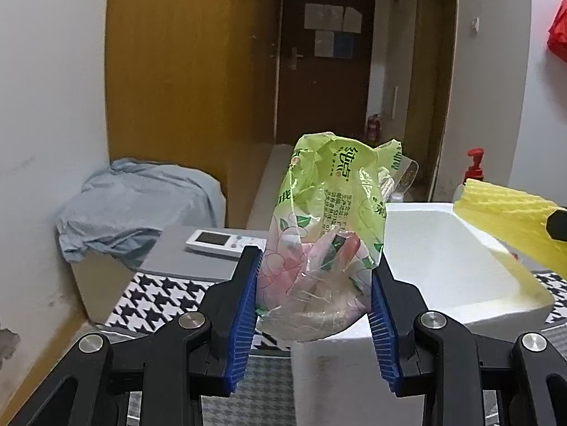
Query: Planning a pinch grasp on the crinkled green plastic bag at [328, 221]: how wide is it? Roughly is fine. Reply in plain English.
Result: The crinkled green plastic bag at [328, 221] measures 0.04 m across.
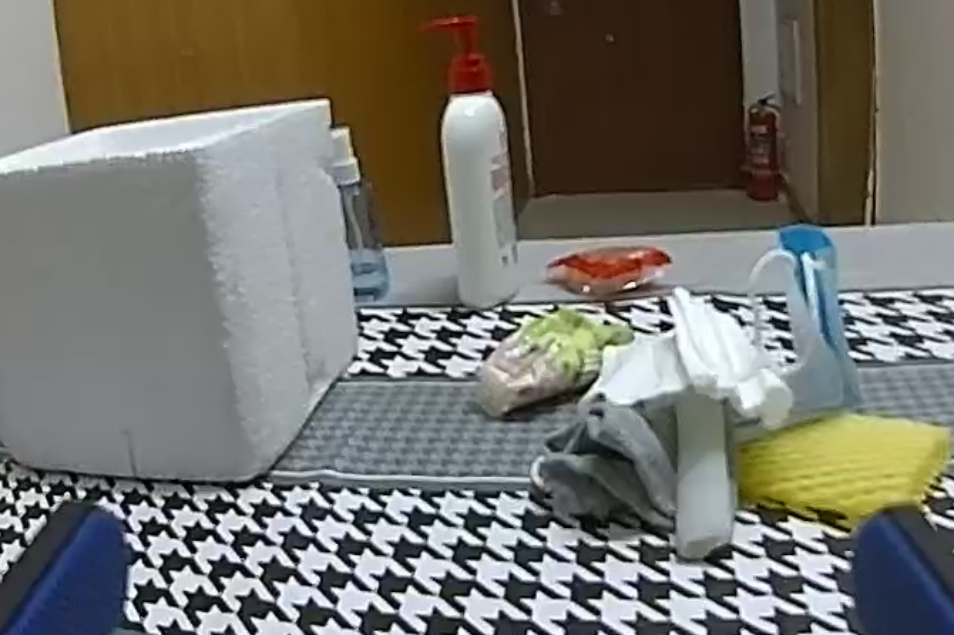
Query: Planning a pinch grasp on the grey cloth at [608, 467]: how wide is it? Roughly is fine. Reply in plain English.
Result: The grey cloth at [608, 467] measures 0.05 m across.
